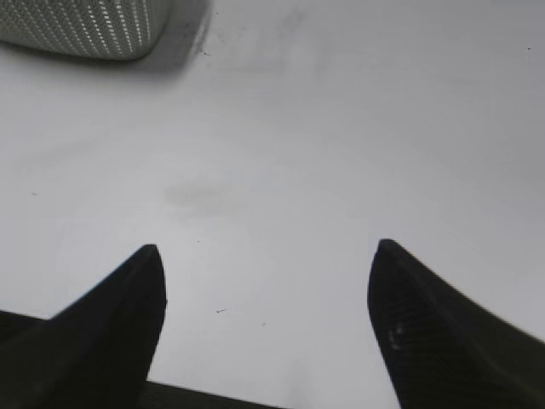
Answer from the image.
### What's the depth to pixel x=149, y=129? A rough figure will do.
36 cm

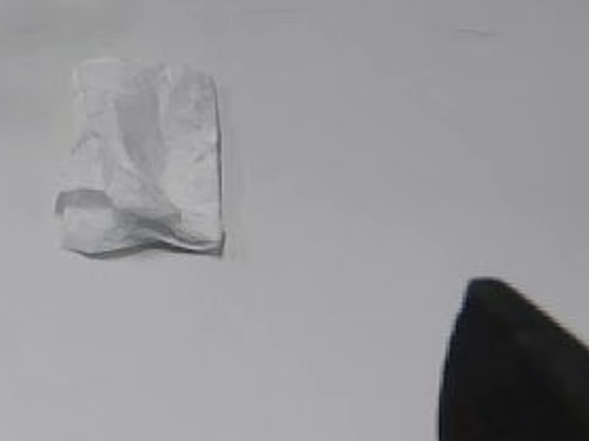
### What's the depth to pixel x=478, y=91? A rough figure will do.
43 cm

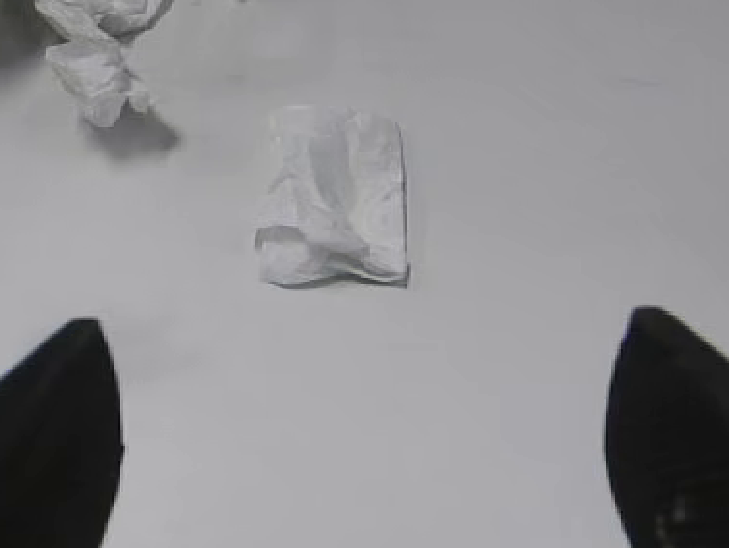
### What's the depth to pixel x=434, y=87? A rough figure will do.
43 cm

